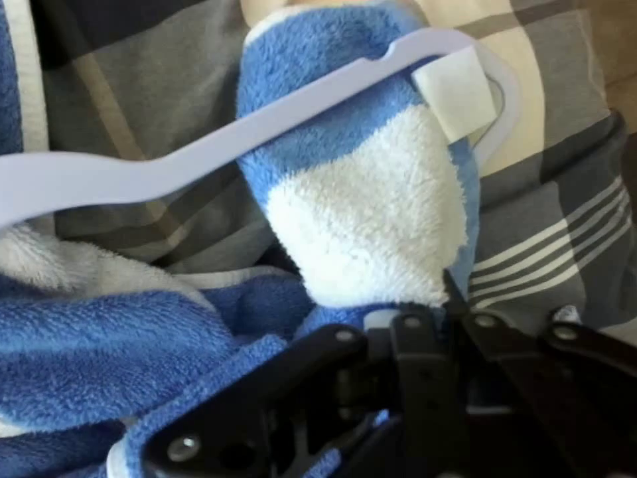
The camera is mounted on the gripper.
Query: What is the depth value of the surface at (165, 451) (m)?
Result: It's 0.084 metres away.
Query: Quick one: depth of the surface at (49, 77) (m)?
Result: I'd say 0.195 metres.
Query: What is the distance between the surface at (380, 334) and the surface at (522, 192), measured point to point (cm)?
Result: It's about 19.8 centimetres.
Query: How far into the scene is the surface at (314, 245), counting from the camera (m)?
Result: Roughly 0.152 metres.
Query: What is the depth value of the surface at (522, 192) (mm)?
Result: It's about 287 millimetres away.
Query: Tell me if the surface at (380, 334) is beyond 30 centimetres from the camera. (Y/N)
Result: N
